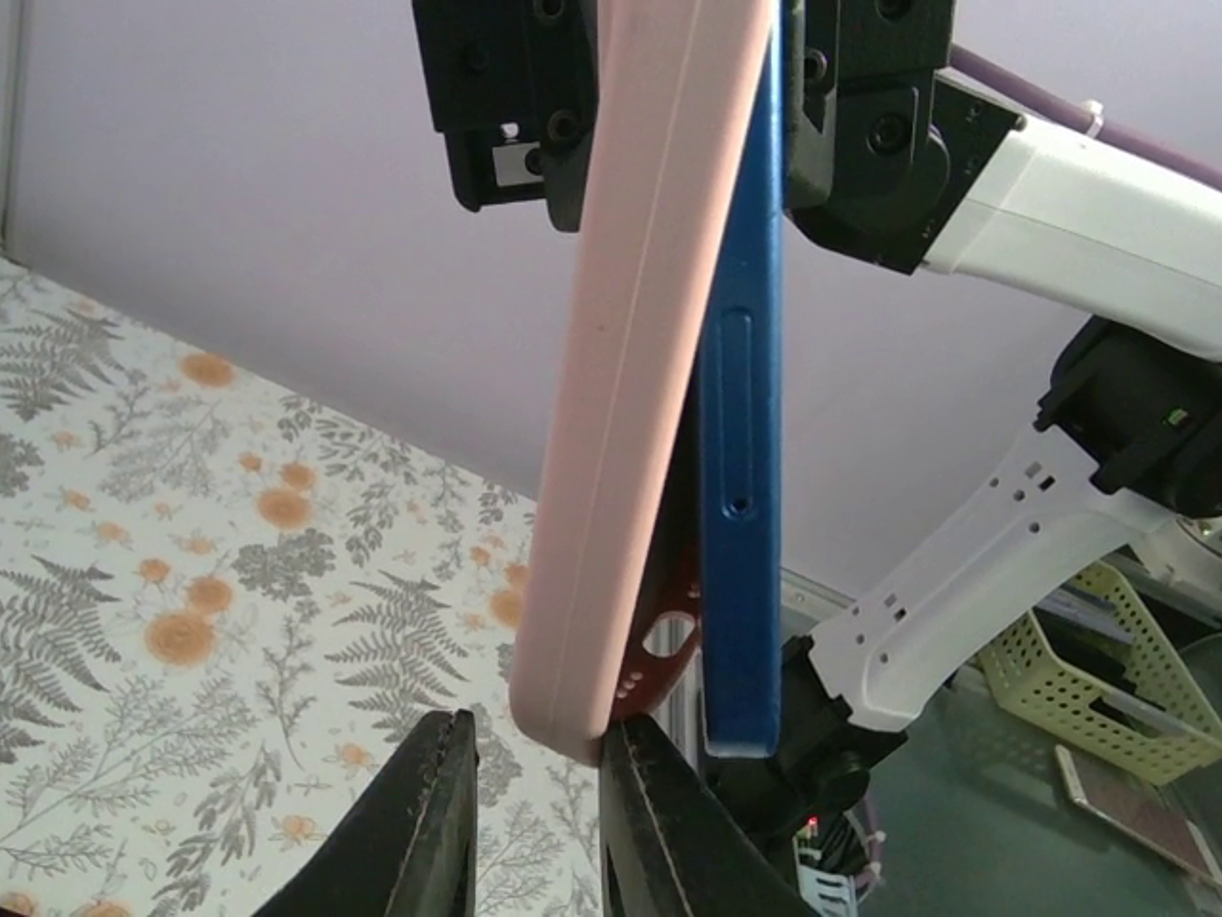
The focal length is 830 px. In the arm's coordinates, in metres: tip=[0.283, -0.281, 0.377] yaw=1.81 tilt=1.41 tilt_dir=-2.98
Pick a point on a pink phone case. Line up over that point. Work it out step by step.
Pink phone case: pixel (629, 383)
Going straight down, the gripper lands at: (538, 755)
Offset right in the image ≈ -0.010 m (as if seen from straight overhead; perspective puts the point's pixel right of the landing spot)
Offset up in the image ≈ 0.006 m
Image right, in the arm's axes = (cos(yaw), sin(yaw)) = (cos(1.81), sin(1.81)) = (-0.237, 0.972)
Image up, in the arm's axes = (-sin(yaw), cos(yaw)) = (-0.972, -0.237)
Move = offset right * image right + offset up * image up = -0.010 * (-0.237, 0.972) + 0.006 * (-0.972, -0.237) = (-0.003, -0.011) m
Goal = tip + move = (0.283, -0.281) + (-0.003, -0.011) = (0.280, -0.292) m
Length of the move = sqrt((-0.003)^2 + (-0.011)^2) = 0.011 m
Lined up already (within 0.02 m)? 0.011 < 0.02, so yes
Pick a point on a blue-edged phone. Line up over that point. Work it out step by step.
Blue-edged phone: pixel (741, 442)
Going straight down, the gripper lands at: (538, 755)
Offset right in the image ≈ 0.003 m
Offset up in the image ≈ 0.008 m
Image right, in the arm's axes = (cos(yaw), sin(yaw)) = (cos(1.81), sin(1.81)) = (-0.237, 0.972)
Image up, in the arm's axes = (-sin(yaw), cos(yaw)) = (-0.972, -0.237)
Move = offset right * image right + offset up * image up = 0.003 * (-0.237, 0.972) + 0.008 * (-0.972, -0.237) = (-0.008, 0.001) m
Goal = tip + move = (0.283, -0.281) + (-0.008, 0.001) = (0.275, -0.280) m
Length of the move = sqrt((-0.008)^2 + 0.001^2) = 0.008 m
Lined up already (within 0.02 m)? 0.008 < 0.02, so yes
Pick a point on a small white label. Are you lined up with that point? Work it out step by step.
Small white label: pixel (514, 167)
Going straight down, the gripper lands at: (538, 755)
Offset right in the image ≈ -0.015 m
Offset up in the image ≈ 0.128 m
Image right, in the arm's axes = (cos(yaw), sin(yaw)) = (cos(1.81), sin(1.81)) = (-0.237, 0.972)
Image up, in the arm's axes = (-sin(yaw), cos(yaw)) = (-0.972, -0.237)
Move = offset right * image right + offset up * image up = -0.015 * (-0.237, 0.972) + 0.128 * (-0.972, -0.237) = (-0.121, -0.045) m
Goal = tip + move = (0.283, -0.281) + (-0.121, -0.045) = (0.162, -0.326) m
Length of the move = sqrt((-0.121)^2 + (-0.045)^2) = 0.129 m
Lined up (within 0.02 m)? 0.129 >= 0.02, so no
